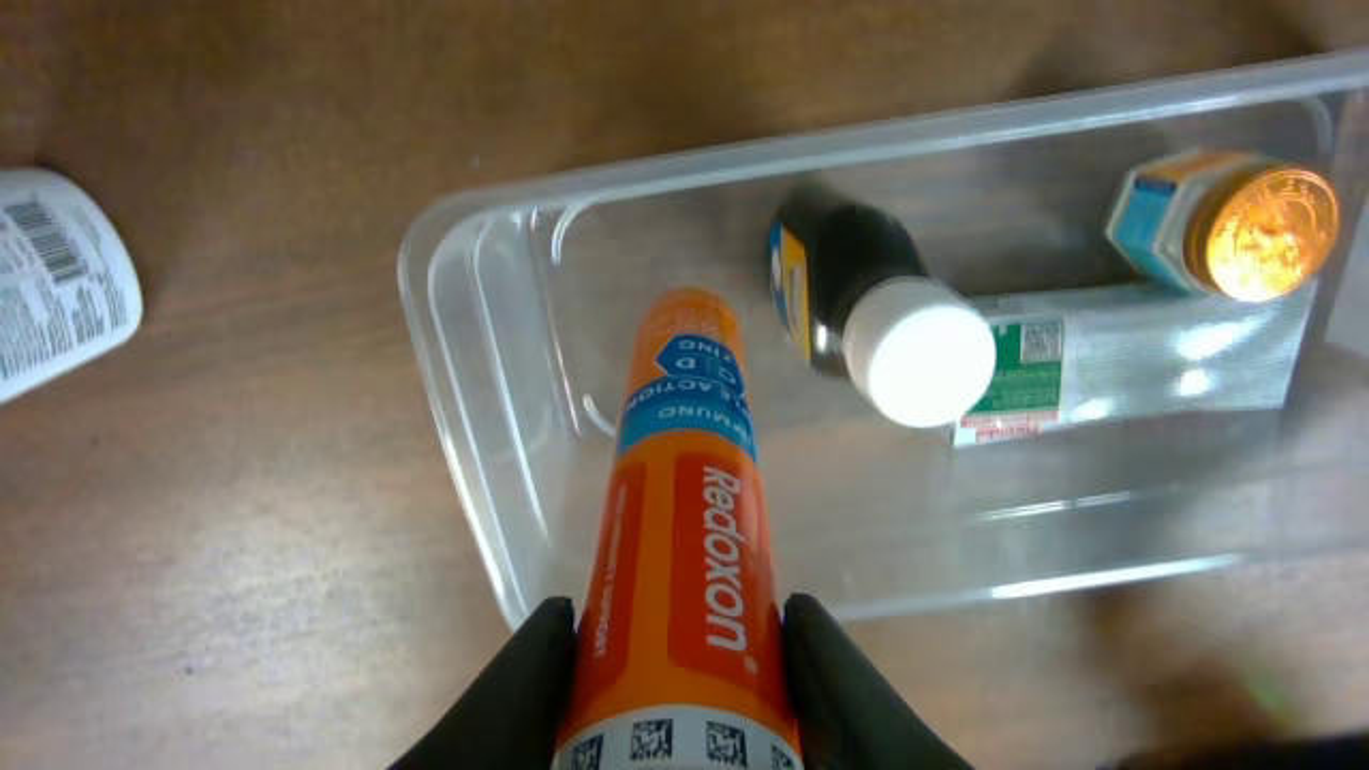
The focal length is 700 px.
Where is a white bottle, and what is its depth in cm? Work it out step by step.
Location: (69, 279)
Edge pixels: (71, 182), (71, 368)
Span in pixels = 368 - 182 = 186 px
Real span ≈ 6.4 cm
Distance from the camera = focal length × real span / span in pixels = 700 × 6.4 / 186 = 24.1 cm
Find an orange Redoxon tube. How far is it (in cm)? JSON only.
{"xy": [677, 694], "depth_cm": 7.0}
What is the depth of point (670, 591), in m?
0.082
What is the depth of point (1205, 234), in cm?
20.6
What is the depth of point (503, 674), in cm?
7.1
